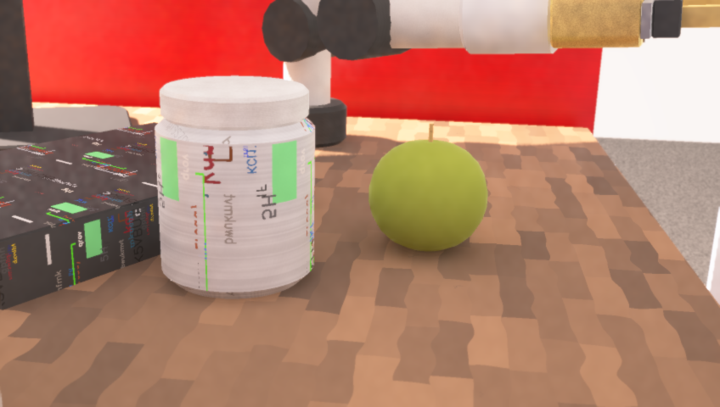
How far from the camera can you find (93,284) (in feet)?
1.343

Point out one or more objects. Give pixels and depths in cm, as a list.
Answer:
- jar [235, 185]: 37.4 cm

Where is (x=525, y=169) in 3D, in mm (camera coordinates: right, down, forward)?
(133, -27, 654)

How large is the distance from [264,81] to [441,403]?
0.625 ft

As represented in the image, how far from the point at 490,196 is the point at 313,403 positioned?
303 millimetres

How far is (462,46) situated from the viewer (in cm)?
55.5

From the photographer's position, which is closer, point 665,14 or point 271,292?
point 271,292

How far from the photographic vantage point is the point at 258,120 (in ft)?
1.218

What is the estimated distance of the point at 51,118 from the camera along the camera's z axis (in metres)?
0.753

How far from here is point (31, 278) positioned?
38.7 cm

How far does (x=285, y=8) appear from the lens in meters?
0.679

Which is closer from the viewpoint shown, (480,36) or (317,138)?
(480,36)

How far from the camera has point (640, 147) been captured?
180.11 inches

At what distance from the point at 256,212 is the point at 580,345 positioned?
0.157 metres

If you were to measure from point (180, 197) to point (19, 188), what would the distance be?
12.3cm

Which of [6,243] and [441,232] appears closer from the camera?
[6,243]

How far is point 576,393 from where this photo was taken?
31.8 cm

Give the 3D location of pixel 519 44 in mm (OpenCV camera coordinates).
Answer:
(103, -103, 531)
